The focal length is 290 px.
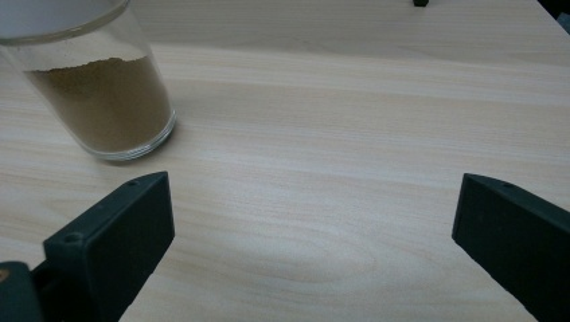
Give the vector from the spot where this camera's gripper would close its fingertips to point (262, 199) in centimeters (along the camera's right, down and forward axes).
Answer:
(-1.8, 1.0, 1.0)

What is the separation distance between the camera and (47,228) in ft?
0.382

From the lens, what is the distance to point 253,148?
14.2 centimetres

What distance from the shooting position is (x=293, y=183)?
12.7 cm

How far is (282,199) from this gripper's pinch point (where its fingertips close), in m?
0.016

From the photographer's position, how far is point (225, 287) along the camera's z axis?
0.099m

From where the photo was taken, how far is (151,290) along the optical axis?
99 mm

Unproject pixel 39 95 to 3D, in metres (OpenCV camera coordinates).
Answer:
(-0.094, -0.025, 0.111)

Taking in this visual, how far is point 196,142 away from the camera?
0.478ft

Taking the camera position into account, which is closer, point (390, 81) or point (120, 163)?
point (120, 163)

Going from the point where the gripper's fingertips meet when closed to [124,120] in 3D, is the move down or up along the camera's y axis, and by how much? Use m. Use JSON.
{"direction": "up", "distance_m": 0.024}

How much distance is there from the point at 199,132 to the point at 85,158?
0.056 metres

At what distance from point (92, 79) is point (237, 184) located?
6.7 cm

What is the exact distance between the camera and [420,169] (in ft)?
0.424

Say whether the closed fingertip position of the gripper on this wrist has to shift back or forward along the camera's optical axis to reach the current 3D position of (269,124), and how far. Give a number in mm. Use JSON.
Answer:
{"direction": "forward", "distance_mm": 40}

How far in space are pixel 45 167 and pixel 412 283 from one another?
0.549 ft

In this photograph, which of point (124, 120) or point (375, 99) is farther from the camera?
point (375, 99)

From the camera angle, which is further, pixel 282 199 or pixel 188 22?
pixel 188 22

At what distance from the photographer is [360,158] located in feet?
0.441

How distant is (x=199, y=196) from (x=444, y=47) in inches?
7.36

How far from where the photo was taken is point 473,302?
0.304 ft

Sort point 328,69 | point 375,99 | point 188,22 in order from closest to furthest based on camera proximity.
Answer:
point 375,99 → point 328,69 → point 188,22

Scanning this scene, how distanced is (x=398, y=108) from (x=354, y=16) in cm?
11.8

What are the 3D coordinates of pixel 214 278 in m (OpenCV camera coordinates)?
(-0.024, 0.041, 0.101)

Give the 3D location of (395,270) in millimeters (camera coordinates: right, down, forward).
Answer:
(39, 38, 101)

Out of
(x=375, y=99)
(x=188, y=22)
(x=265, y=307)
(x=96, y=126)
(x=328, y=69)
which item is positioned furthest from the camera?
(x=188, y=22)

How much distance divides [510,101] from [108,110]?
19.8 cm
